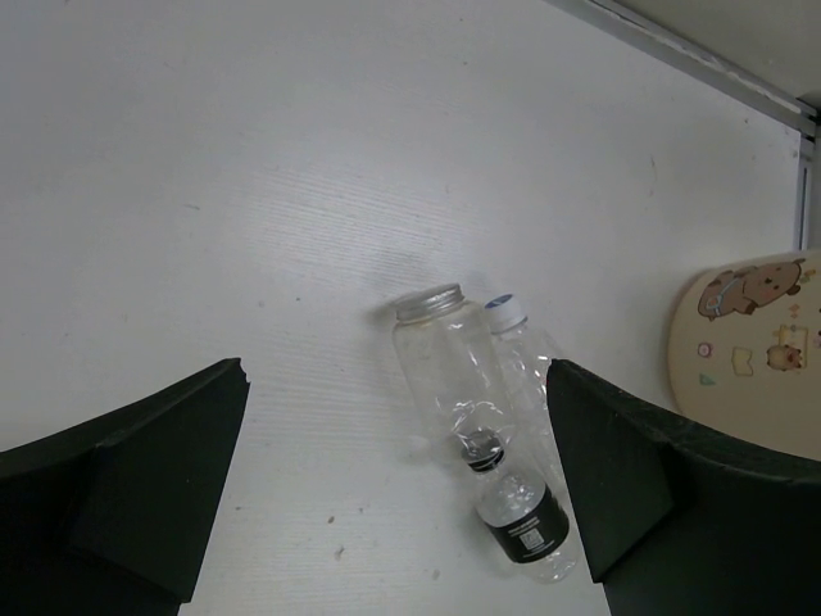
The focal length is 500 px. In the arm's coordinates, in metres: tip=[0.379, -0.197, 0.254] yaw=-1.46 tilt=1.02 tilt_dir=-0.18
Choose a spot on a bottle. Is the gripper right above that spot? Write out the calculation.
Bottle: pixel (515, 503)
Going straight down, the gripper lands at: (268, 357)
Gap right in the image ≈ 0.185 m
Gap up in the image ≈ -0.118 m
Image right, in the arm's axes = (cos(yaw), sin(yaw)) = (cos(-1.46), sin(-1.46)) = (0.111, -0.994)
Image up, in the arm's axes = (-sin(yaw), cos(yaw)) = (0.994, 0.111)
Move = gap right * image right + gap up * image up = 0.185 * (0.111, -0.994) + (-0.118) * (0.994, 0.111) = (-0.097, -0.197) m
Target = tip + move = (0.379, -0.197) + (-0.097, -0.197) = (0.282, -0.394) m
Distance to move = sqrt((-0.097)^2 + (-0.197)^2) = 0.220 m
Lined up (within 0.02 m)? 0.220 >= 0.02, so no
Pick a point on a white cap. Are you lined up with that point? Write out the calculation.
White cap: pixel (506, 313)
Going straight down, the gripper lands at: (268, 357)
Gap right in the image ≈ 0.179 m
Gap up in the image ≈ 0.033 m
Image right, in the arm's axes = (cos(yaw), sin(yaw)) = (cos(-1.46), sin(-1.46)) = (0.111, -0.994)
Image up, in the arm's axes = (-sin(yaw), cos(yaw)) = (0.994, 0.111)
Move = gap right * image right + gap up * image up = 0.179 * (0.111, -0.994) + 0.033 * (0.994, 0.111) = (0.053, -0.174) m
Target = tip + move = (0.379, -0.197) + (0.053, -0.174) = (0.432, -0.371) m
Distance to move = sqrt(0.053^2 + (-0.174)^2) = 0.182 m
Lined up (within 0.02 m)? 0.182 >= 0.02, so no
